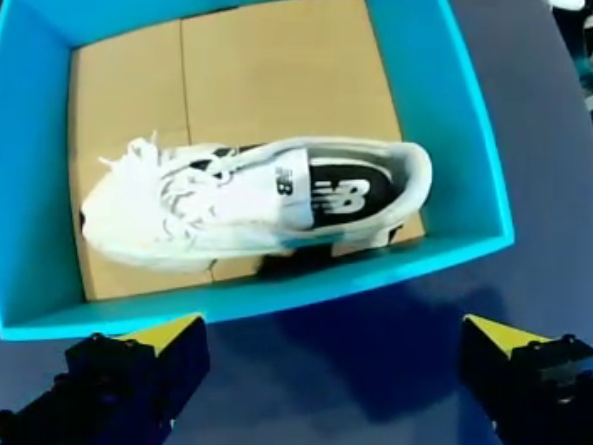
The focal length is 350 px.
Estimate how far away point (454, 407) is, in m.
0.33
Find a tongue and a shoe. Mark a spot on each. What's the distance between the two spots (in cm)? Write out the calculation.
Tongue: at (267, 192), depth ≈ 22.7 cm
Shoe: at (182, 209), depth ≈ 23.3 cm
Difference across the image ≈ 6.5 cm
Depth difference = 23.3 - 22.7 = 0.6 cm
Distance = √(difference across the image² + depth difference²) = √(6.5² + 0.6²) = 6.5 cm
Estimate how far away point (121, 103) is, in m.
0.31
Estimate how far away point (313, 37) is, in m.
0.35
